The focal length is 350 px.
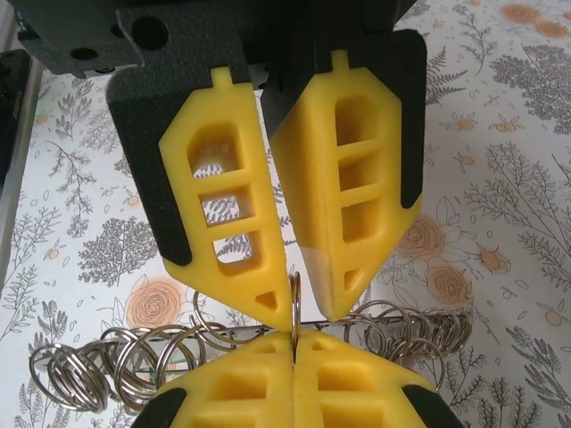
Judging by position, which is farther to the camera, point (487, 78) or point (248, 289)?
point (487, 78)

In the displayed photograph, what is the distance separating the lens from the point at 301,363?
0.07 meters

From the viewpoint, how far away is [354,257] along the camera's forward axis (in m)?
0.09

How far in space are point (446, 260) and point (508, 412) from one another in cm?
9.5

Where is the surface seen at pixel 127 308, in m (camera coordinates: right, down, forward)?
(-0.114, 0.067, 0.244)

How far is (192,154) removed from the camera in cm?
7.4

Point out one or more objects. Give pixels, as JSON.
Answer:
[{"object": "keyring", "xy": [293, 301]}]

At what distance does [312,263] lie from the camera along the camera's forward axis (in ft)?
0.34

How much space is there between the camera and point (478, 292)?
0.762 feet

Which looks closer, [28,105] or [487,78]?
[487,78]

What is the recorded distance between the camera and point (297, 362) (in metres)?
0.07

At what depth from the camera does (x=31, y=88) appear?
0.39 m

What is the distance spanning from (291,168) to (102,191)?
0.842 ft

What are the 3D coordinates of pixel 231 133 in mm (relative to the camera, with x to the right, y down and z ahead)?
(-12, -17, 73)

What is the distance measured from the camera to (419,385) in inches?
2.45

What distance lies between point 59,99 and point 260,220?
0.40 metres

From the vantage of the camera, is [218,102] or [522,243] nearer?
[218,102]

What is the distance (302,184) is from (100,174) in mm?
279
